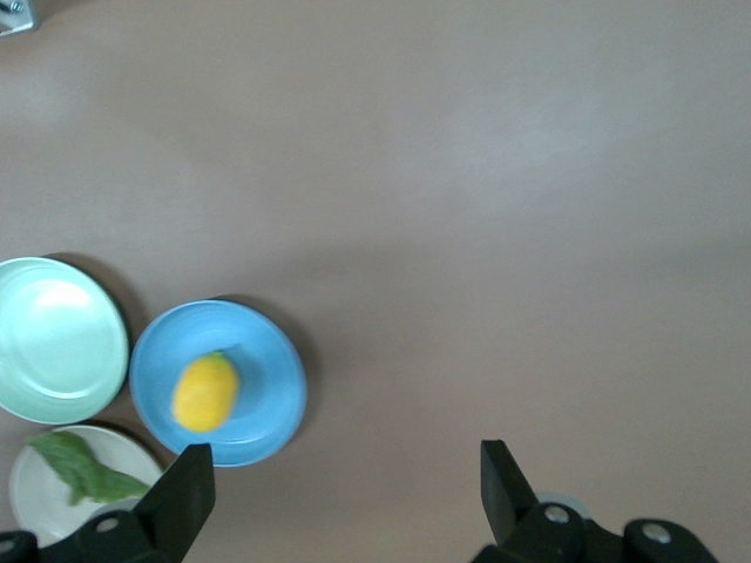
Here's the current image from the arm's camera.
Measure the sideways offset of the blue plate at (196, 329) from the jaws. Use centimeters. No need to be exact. 19 cm to the left
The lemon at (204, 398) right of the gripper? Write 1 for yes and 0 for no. 0
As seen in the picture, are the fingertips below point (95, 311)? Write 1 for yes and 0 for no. 1
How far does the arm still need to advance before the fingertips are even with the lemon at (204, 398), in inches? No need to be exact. 12 in
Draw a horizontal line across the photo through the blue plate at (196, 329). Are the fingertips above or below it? below
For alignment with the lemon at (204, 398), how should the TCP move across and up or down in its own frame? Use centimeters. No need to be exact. 16 cm to the left / 9 cm down
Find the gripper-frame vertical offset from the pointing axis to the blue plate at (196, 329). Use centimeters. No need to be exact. 3 cm down
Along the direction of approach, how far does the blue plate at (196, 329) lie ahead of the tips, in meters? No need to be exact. 0.35 m
